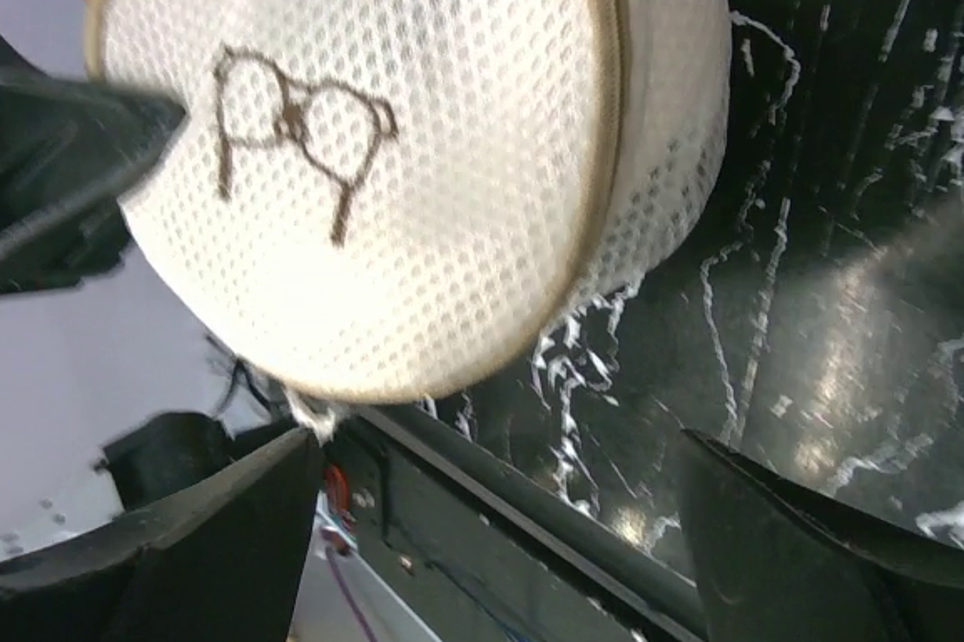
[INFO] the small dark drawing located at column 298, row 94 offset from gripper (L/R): 1.9in to the left
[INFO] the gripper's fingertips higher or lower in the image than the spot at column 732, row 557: higher
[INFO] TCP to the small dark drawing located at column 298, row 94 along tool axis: 3.0in
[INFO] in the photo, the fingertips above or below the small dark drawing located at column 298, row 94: below
